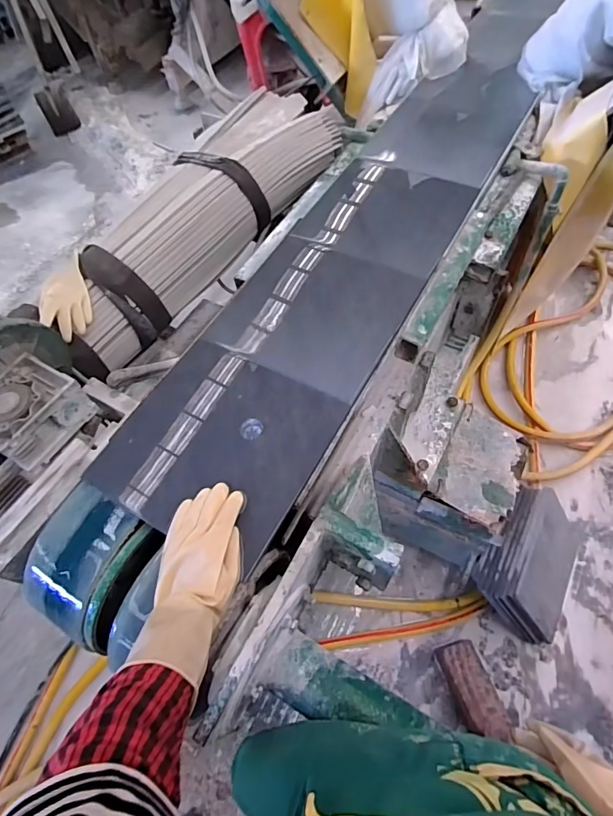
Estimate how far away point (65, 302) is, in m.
0.95
